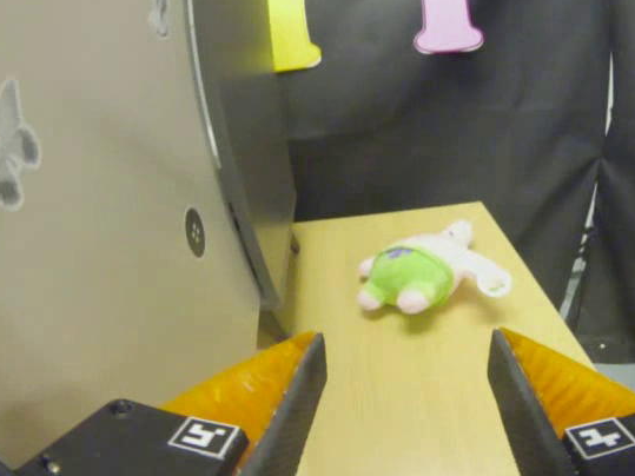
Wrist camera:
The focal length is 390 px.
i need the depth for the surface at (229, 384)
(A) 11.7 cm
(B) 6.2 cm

A

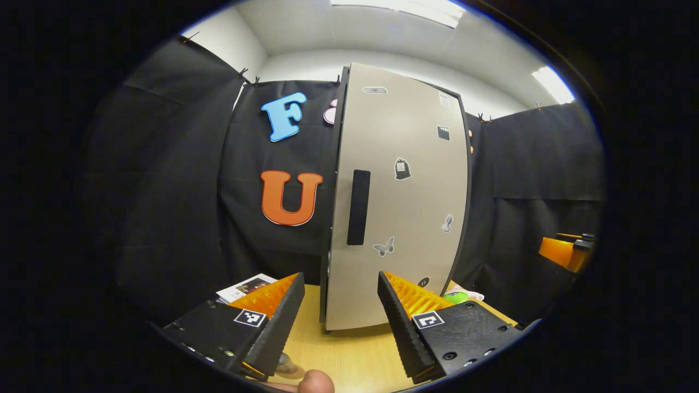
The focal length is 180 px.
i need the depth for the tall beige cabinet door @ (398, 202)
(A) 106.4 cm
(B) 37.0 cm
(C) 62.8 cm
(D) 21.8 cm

B

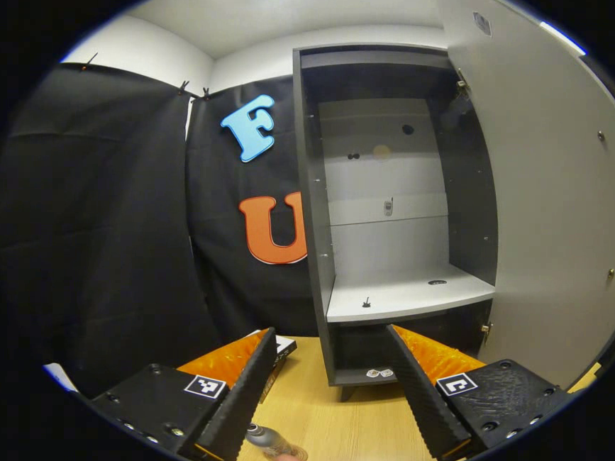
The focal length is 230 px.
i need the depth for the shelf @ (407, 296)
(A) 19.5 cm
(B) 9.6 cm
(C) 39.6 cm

C

